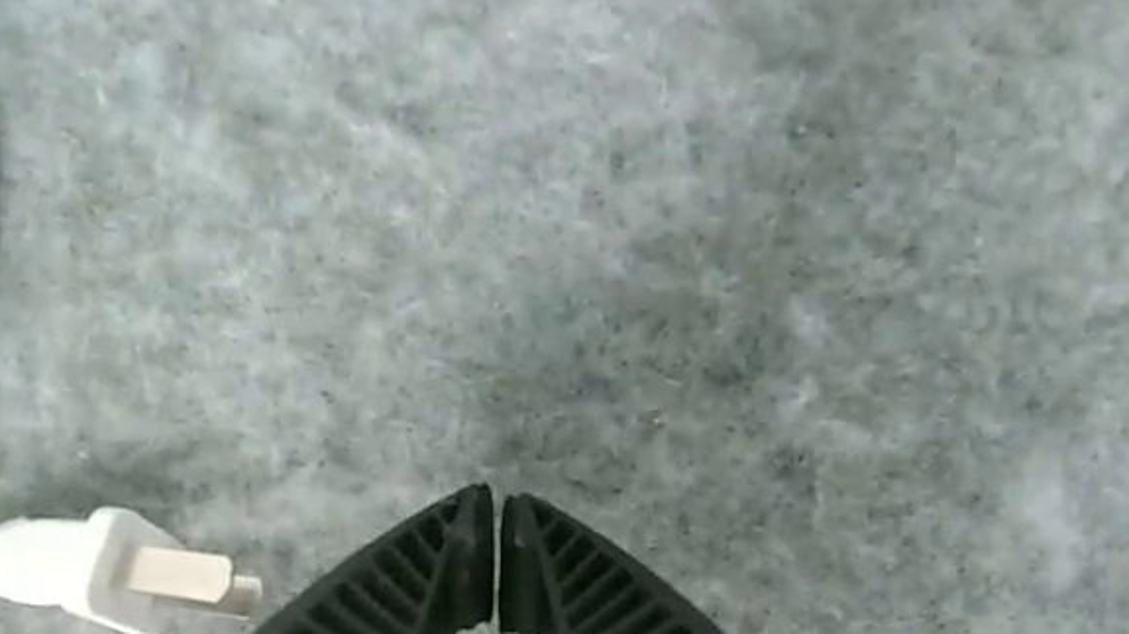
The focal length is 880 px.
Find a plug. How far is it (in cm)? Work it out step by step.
Location: (107, 566)
Edges: (76, 615), (103, 507)
Span in pixels = √((103 - 76)² + (615 - 507)²) = 111 px
Physical span ≈ 1.5 cm
Distance = focal length × physical span / span in pixels = 880 × 1.5 / 111 = 11.9 cm
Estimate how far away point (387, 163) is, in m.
0.136
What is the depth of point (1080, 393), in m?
0.141
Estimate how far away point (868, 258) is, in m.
0.138
